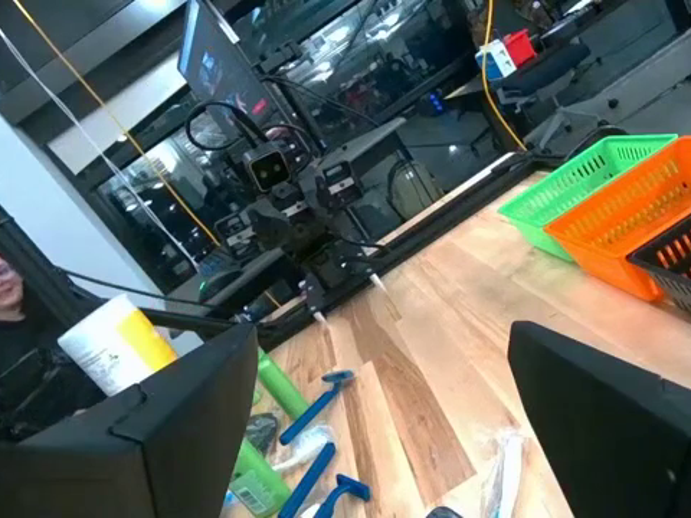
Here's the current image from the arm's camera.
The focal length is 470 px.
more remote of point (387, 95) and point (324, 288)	Point (387, 95).
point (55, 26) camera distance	277 centimetres.
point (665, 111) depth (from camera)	283 centimetres.
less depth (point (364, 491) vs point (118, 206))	Point (364, 491).
